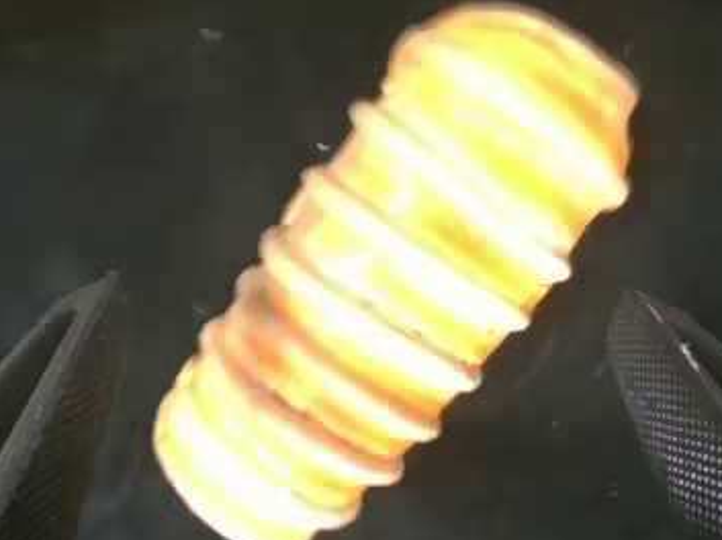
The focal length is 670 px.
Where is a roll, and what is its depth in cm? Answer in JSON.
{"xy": [405, 271], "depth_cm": 14.1}
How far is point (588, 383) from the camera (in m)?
0.192
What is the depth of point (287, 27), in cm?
16.7
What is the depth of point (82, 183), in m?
0.181
